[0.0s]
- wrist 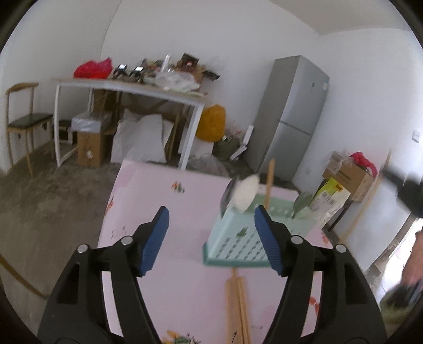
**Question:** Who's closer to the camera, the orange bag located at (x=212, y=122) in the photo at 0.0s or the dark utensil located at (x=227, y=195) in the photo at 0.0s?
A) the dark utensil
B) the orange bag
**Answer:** A

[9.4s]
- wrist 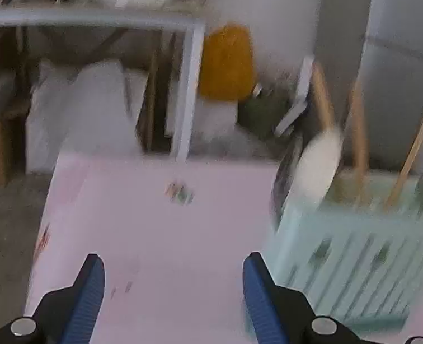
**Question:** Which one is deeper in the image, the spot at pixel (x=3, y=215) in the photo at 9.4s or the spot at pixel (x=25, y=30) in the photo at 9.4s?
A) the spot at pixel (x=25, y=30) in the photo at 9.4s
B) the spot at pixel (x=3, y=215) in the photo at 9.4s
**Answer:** A

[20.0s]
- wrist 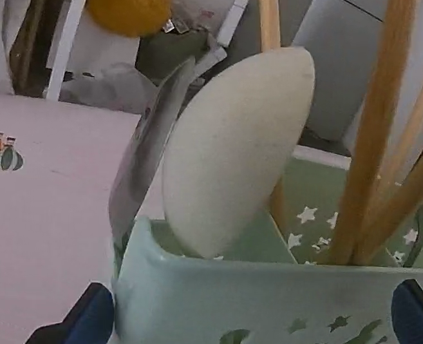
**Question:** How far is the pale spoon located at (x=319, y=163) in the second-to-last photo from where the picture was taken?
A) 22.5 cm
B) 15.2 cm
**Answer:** A

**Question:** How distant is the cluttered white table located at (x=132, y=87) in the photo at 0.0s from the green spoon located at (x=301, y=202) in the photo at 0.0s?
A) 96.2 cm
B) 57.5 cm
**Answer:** A

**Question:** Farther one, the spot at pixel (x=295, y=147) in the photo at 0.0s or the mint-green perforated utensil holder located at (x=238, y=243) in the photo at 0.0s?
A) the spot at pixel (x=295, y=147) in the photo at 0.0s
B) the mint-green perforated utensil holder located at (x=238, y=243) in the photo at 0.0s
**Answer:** A

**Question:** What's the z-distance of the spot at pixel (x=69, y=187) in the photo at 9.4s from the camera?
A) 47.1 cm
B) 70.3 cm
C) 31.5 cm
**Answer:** A

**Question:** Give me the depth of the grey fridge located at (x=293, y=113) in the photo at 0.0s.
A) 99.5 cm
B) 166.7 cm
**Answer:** B

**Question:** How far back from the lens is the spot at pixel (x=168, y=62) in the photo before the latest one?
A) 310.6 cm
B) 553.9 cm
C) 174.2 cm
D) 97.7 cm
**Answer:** C

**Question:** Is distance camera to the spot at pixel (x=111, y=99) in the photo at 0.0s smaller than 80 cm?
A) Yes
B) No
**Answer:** B

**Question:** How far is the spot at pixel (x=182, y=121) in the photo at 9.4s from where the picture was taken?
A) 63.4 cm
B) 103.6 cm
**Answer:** B

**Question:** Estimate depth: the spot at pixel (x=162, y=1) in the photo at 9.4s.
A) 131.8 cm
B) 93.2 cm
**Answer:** B

